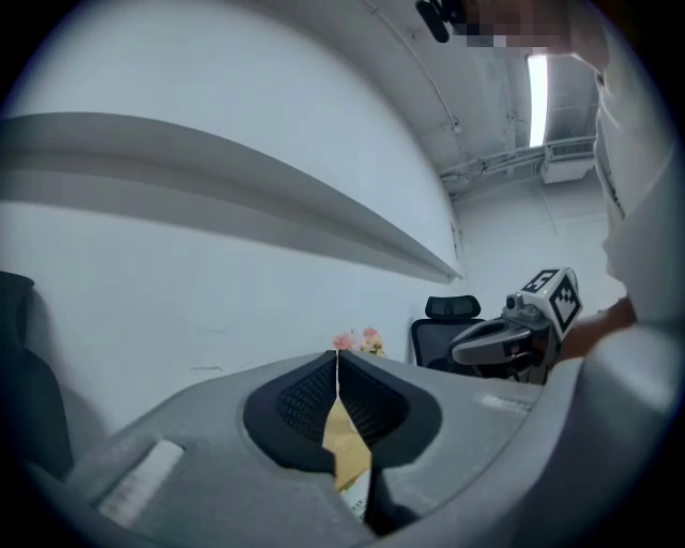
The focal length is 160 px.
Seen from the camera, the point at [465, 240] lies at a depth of 2659 millimeters.
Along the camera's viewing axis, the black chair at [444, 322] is 948 millimeters out.
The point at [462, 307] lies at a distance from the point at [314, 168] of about 1143 millimeters.
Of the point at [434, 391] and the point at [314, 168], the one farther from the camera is the point at [314, 168].
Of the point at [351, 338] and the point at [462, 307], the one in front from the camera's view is the point at [351, 338].
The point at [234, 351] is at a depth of 358 millimeters.
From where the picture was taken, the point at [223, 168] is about 322 millimeters away.
